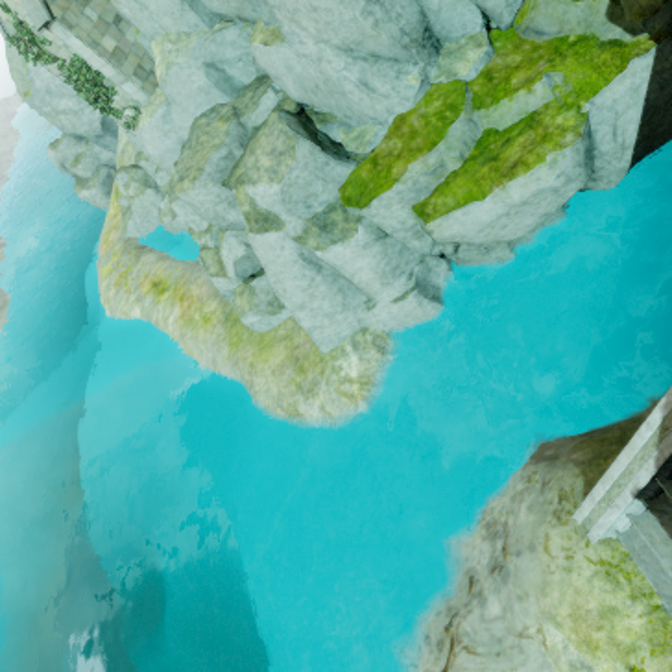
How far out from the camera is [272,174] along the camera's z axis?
1277cm

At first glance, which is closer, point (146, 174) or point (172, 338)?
point (172, 338)

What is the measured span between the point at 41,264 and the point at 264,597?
34986mm

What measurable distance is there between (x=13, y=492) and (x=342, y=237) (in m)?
27.0

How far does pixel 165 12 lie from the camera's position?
15.8m

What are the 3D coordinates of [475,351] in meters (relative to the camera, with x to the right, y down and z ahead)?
(3.14, 0.32, 13.77)

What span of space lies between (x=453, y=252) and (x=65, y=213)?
39.4 m

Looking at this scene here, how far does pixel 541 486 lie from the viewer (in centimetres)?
977

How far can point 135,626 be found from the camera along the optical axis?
73.9ft

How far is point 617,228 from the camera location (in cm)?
1283

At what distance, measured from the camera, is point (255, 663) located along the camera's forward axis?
17.4 metres

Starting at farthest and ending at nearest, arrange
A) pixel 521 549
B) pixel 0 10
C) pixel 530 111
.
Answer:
pixel 0 10
pixel 530 111
pixel 521 549

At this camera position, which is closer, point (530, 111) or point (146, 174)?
point (530, 111)

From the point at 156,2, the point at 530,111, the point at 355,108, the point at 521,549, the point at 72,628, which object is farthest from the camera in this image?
the point at 72,628

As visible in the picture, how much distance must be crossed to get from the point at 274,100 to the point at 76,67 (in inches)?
506

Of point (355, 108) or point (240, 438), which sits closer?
point (355, 108)

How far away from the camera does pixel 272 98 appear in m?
15.3

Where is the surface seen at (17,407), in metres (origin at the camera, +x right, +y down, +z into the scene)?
(-18.26, 4.00, 32.96)

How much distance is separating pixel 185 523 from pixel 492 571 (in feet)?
40.0

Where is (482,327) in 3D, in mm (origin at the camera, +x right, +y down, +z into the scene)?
(3355, -234, 13923)

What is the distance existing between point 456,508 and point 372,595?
8.33 feet

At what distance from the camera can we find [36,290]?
39.1 metres

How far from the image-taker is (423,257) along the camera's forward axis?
14.0 metres
